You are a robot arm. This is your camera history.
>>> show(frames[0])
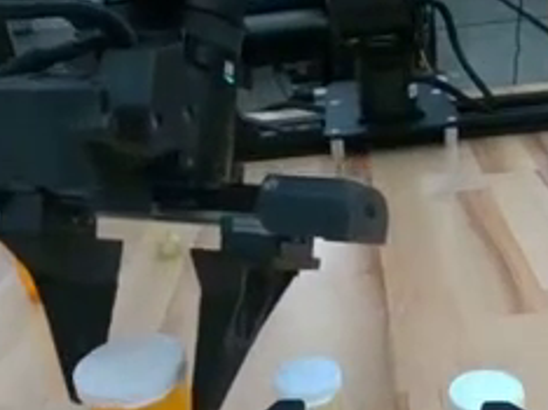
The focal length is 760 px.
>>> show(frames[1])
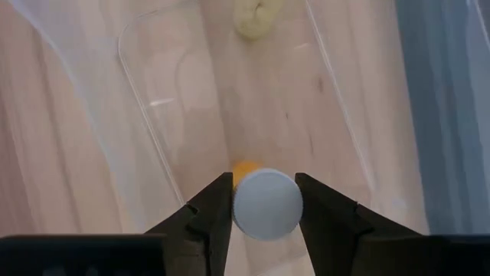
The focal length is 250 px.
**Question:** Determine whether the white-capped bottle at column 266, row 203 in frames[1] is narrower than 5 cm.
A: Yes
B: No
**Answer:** A

